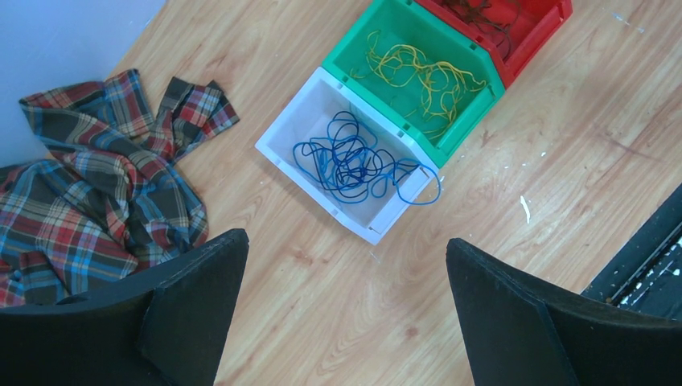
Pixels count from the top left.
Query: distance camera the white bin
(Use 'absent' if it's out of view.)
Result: 42.4 centimeters
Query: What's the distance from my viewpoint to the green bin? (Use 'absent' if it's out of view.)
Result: 40.8 centimeters
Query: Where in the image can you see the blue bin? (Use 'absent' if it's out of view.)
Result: absent
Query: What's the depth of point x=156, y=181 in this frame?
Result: 46.6 centimeters
